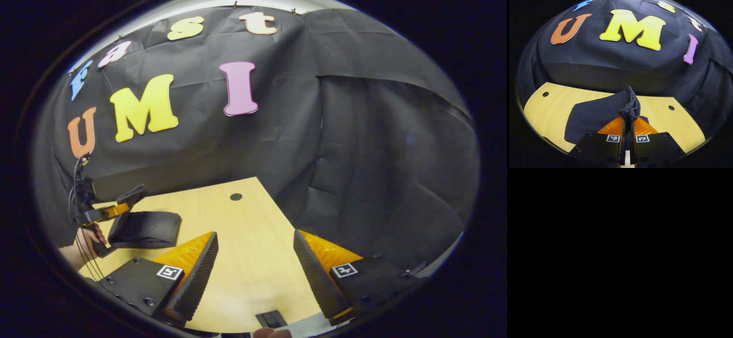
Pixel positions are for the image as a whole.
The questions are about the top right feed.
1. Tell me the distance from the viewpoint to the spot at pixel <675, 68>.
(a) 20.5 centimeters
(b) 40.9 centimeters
(b) 40.9 centimeters
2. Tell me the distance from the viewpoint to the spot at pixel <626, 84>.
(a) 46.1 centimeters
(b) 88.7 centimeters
(a) 46.1 centimeters
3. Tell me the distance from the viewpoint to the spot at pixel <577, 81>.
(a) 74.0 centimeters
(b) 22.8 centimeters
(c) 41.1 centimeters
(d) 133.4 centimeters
(c) 41.1 centimeters
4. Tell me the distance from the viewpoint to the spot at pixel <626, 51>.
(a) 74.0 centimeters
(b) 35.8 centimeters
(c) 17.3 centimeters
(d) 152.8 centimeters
(b) 35.8 centimeters
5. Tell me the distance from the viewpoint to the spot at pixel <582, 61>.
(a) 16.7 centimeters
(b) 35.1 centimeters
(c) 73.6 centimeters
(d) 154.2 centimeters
(b) 35.1 centimeters
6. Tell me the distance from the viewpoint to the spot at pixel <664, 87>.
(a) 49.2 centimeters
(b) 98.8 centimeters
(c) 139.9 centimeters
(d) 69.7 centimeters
(a) 49.2 centimeters
